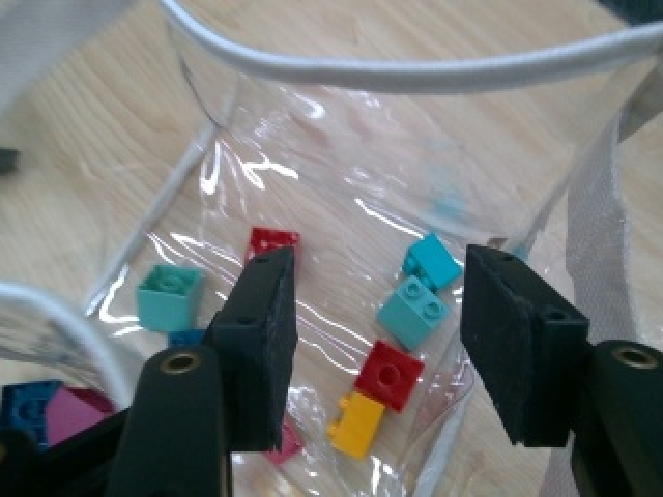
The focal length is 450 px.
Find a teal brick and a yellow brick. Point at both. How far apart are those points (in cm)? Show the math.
Teal brick: pixel (413, 313), depth ≈ 26.6 cm
Yellow brick: pixel (351, 431), depth ≈ 24.2 cm
Gap across the image ≈ 7.1 cm
Depth gap = 26.6 − 24.2 = 2.4 cm
Total distance = √(gap across the image² + depth gap²) = √(7.1² + 2.4²) = 7.5 cm
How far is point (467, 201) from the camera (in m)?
0.320
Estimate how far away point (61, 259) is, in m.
0.307
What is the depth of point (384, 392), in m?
0.255
